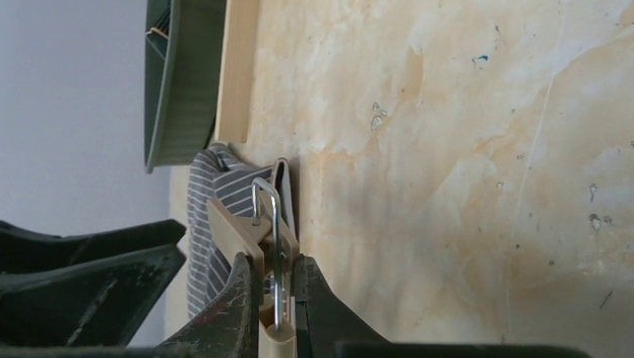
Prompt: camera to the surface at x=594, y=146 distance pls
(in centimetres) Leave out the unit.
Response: 11

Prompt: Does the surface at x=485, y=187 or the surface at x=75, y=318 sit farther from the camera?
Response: surface at x=75, y=318

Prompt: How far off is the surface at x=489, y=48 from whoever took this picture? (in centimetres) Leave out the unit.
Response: 14

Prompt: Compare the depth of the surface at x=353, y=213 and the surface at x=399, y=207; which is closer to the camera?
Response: surface at x=399, y=207

